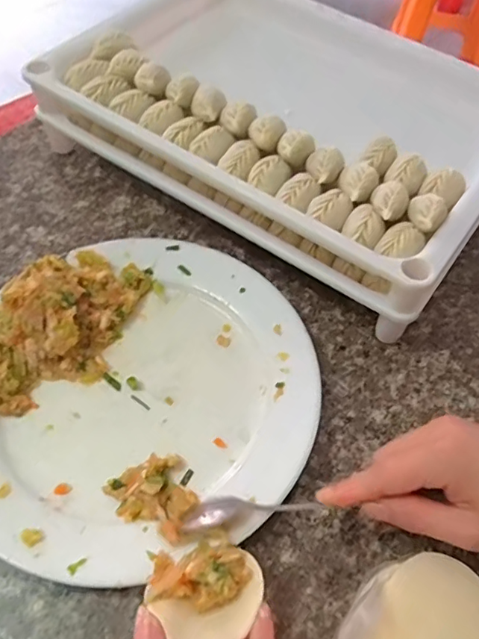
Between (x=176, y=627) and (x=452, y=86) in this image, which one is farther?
(x=452, y=86)

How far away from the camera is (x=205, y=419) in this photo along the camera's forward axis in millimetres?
358

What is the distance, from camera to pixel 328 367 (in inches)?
15.50

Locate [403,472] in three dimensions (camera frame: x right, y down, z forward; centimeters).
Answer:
(8.6, 8.1, 27.1)

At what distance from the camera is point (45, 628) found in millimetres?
298

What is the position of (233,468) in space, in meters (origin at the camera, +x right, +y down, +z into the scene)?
(-0.004, 0.096, 0.338)

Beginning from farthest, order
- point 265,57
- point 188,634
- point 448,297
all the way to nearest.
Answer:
point 265,57 > point 448,297 > point 188,634

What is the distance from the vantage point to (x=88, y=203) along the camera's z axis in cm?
48.7

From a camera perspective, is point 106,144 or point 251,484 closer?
point 251,484

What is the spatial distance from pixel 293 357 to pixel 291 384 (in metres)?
0.021

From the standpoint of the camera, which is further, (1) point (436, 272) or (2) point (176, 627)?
(1) point (436, 272)

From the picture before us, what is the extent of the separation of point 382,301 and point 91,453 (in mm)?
223

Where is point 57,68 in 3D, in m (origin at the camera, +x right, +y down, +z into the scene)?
(-0.154, -0.213, 0.469)

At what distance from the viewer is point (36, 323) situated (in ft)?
1.178

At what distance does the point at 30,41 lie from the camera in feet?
6.876

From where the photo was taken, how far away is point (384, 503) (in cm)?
28.5

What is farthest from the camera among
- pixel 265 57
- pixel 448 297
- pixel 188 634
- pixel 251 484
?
pixel 265 57

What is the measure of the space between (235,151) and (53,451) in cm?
25.2

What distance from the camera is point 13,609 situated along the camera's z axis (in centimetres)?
30.3

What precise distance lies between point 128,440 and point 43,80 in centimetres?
30.6

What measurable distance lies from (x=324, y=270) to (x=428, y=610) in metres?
0.229

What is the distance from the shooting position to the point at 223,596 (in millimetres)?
273

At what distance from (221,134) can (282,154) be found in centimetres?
5.5
